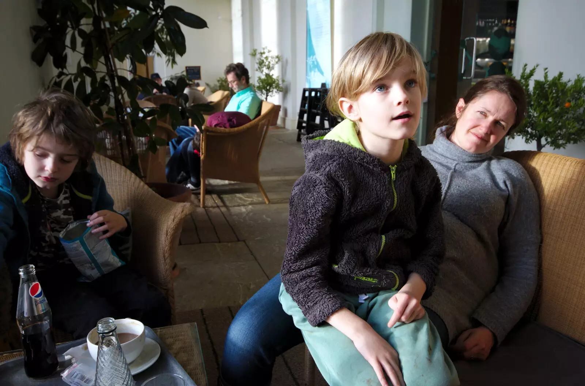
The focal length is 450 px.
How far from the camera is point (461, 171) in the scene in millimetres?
1355

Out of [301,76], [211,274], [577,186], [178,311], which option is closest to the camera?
[577,186]

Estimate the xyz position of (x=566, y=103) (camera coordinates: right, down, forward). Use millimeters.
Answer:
(1409, -461, 2293)

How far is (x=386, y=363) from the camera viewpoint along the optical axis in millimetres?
857

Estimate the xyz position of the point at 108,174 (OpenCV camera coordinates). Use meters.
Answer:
(-0.69, -0.07, 1.68)

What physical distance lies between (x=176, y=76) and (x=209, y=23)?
1097 centimetres

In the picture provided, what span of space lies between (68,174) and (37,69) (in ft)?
5.38

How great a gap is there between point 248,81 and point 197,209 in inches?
68.1

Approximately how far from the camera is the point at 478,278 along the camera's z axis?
1263 mm

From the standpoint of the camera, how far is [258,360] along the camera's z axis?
111 centimetres

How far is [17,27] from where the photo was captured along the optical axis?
7.16ft

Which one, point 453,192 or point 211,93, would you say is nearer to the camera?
point 453,192

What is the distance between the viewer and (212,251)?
9.23 ft

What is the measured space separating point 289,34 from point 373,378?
8.28 meters

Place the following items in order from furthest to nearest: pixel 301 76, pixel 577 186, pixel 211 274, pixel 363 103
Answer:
pixel 301 76
pixel 211 274
pixel 577 186
pixel 363 103

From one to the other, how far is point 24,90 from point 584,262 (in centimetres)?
251

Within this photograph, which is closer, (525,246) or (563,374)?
(563,374)

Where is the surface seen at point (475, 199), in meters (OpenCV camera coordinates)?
(0.53, 0.02, 1.28)

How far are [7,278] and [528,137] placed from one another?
8.11ft

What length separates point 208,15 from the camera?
12.7m

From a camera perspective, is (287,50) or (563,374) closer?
(563,374)

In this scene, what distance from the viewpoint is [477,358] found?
1.10m

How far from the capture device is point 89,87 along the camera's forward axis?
4.05m
